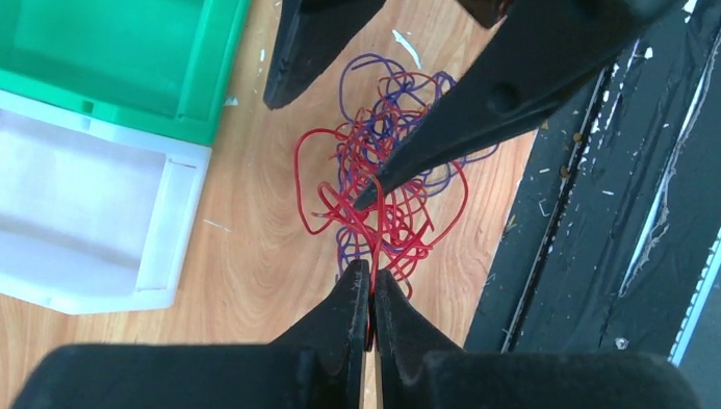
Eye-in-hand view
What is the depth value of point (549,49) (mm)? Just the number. 88
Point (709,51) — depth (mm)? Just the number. 319
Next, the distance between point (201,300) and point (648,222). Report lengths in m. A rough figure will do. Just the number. 0.35
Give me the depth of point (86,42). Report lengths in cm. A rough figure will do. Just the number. 34
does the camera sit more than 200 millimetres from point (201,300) yes
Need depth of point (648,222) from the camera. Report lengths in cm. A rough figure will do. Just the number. 33
